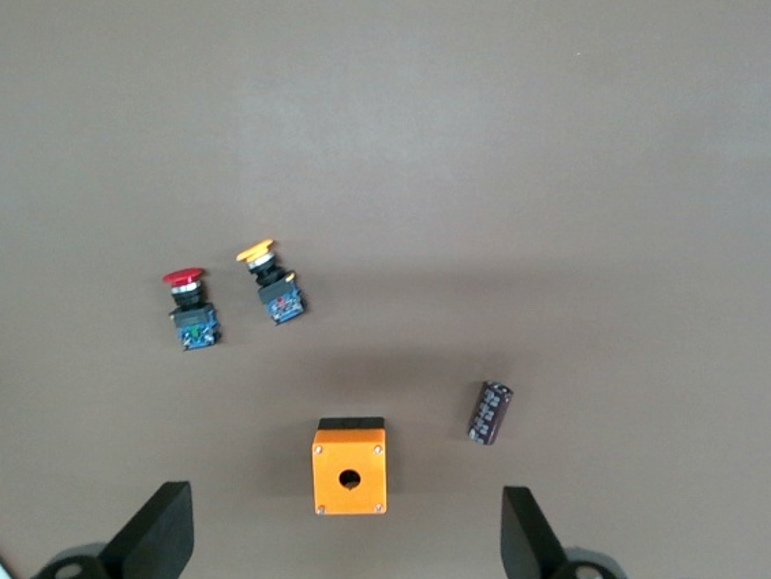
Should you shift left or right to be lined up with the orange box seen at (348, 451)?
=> Left
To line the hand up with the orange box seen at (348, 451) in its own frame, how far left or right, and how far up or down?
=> Left by 0.024 m, then down by 0.124 m
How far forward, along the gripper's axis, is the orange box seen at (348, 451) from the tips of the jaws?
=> ~0.346 m
